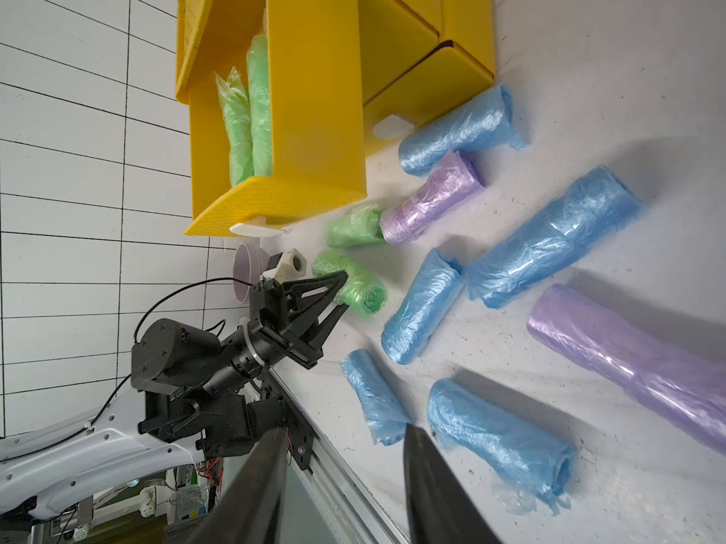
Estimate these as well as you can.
Which one is closer up, the surface at <87, 431> or the surface at <506, 368>? -> the surface at <506, 368>
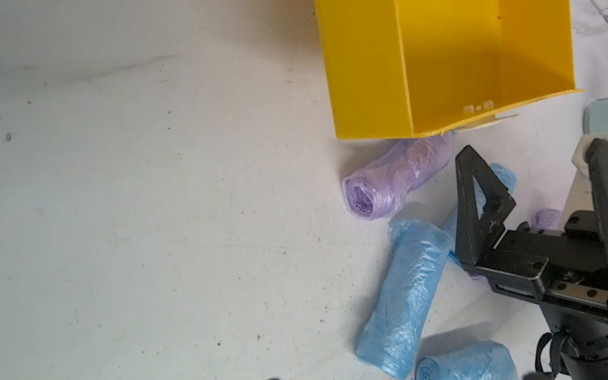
Which one is closer up, the surface at <287, 152> or the surface at <355, 30>? -> the surface at <355, 30>
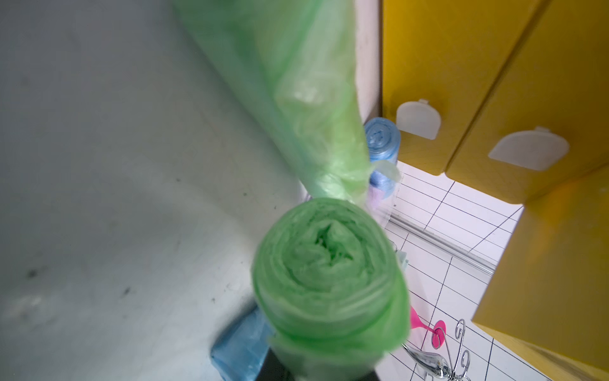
Which one is closer up, the surface at <216, 194> or the surface at <411, 141>? -> the surface at <216, 194>
